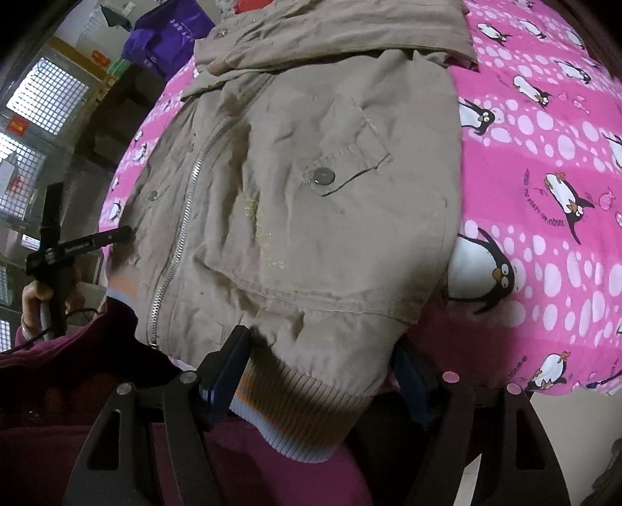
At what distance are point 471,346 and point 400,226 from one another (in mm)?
84

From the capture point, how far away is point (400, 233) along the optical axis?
0.410 ft

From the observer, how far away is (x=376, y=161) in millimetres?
148

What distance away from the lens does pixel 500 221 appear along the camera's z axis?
120 mm

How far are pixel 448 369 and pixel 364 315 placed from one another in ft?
0.229

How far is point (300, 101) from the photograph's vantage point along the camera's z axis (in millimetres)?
182

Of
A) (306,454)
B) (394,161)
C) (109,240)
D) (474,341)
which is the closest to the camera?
(306,454)

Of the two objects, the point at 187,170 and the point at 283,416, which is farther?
the point at 187,170

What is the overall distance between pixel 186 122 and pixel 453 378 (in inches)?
16.88

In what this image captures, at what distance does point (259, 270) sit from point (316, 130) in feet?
0.387

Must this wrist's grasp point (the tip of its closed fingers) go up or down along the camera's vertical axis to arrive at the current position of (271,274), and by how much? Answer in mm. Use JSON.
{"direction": "up", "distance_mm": 31}

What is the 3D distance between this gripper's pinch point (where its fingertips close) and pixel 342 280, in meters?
0.032

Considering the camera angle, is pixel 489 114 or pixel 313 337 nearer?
pixel 313 337

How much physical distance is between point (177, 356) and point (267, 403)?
95 mm

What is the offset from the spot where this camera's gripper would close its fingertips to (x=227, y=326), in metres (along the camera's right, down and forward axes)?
(-0.055, 0.001, 0.009)

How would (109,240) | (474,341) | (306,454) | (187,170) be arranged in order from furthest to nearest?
(109,240) → (187,170) → (474,341) → (306,454)

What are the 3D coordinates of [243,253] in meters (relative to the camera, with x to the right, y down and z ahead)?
(-0.049, -0.009, 0.161)

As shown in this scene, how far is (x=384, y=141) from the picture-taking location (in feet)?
0.492

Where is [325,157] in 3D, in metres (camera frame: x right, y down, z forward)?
(0.008, -0.079, 0.163)

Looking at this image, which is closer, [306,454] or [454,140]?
[306,454]

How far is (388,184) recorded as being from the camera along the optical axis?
0.458 feet

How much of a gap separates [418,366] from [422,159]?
125 mm

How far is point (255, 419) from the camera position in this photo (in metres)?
0.109

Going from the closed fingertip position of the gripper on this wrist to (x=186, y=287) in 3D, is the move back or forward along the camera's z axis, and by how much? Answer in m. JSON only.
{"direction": "forward", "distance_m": 0.027}

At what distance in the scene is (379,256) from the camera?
0.126 m

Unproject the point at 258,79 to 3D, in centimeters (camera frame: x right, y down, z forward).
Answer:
(-7.2, -24.0, 23.2)

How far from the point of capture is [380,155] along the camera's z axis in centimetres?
14.8
